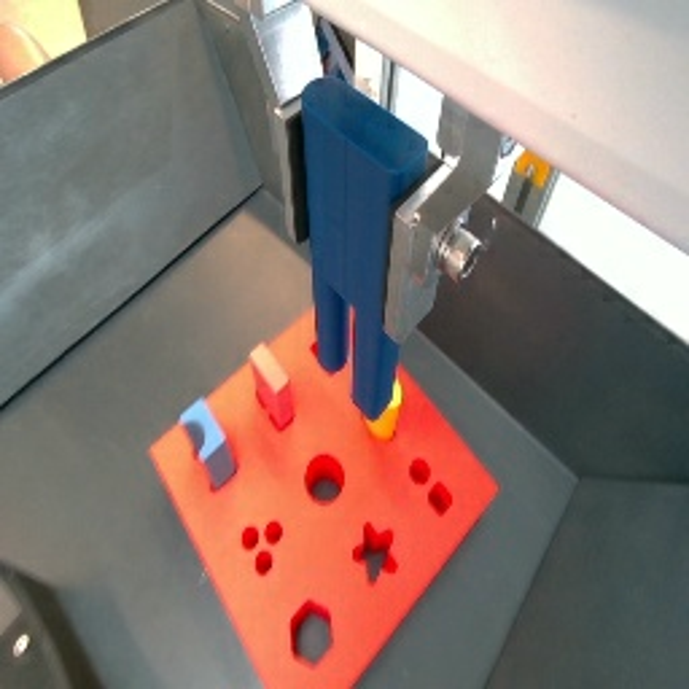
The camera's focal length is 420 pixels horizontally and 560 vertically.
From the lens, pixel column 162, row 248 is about twenty-one inches away.
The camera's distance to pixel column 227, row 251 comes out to twenty-two inches.
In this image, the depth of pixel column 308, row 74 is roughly five inches.
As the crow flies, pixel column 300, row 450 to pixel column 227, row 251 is ten inches.
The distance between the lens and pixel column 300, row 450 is fifteen inches.
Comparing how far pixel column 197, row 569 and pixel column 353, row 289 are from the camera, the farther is pixel column 197, row 569.
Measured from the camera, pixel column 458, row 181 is four inches away.
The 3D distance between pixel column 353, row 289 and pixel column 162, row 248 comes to eighteen inches.
